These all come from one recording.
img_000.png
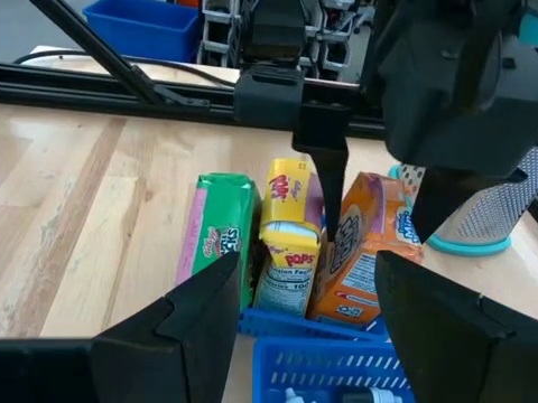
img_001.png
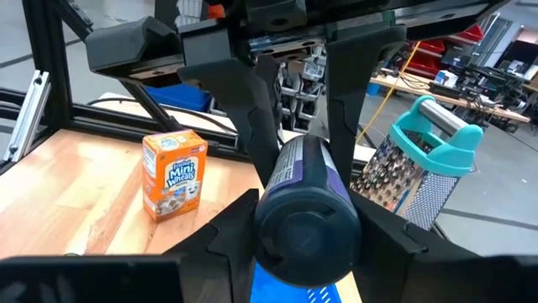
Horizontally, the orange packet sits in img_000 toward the right.
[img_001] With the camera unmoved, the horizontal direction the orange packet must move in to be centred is right.
